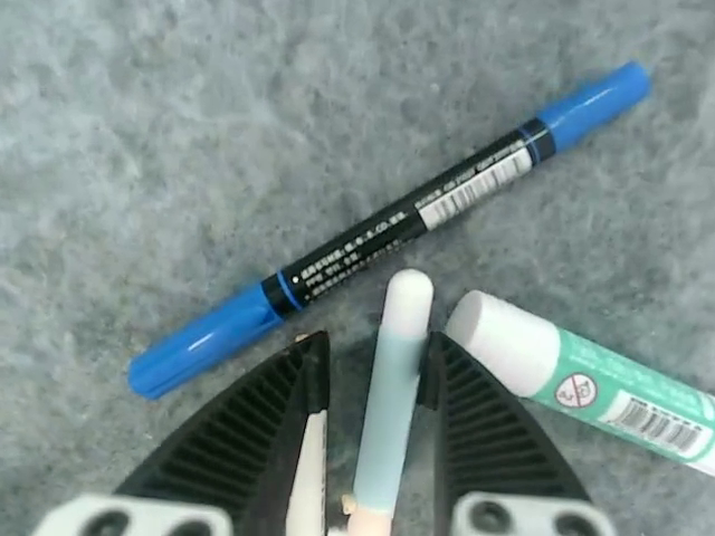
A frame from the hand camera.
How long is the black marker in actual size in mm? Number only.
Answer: 140
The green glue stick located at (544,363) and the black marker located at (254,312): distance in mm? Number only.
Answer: 69
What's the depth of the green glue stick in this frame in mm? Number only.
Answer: 116
